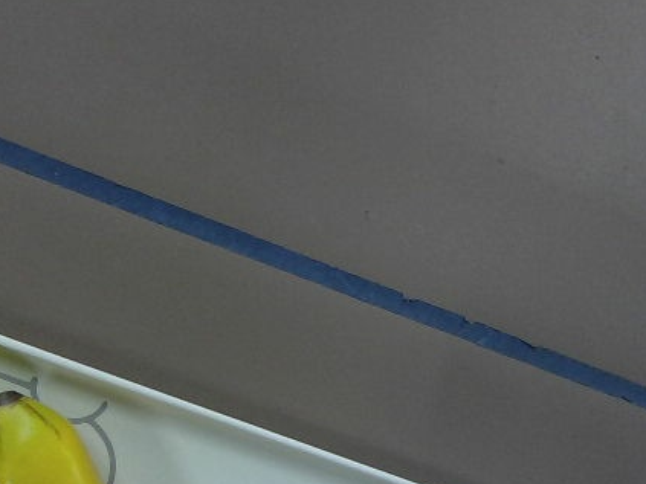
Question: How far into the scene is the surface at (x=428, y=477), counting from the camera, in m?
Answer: 0.313 m

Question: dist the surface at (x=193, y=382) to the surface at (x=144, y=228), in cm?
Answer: 6.8 cm

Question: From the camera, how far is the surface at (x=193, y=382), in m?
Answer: 0.293 m

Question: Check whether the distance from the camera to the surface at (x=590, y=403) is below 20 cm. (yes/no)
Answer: no

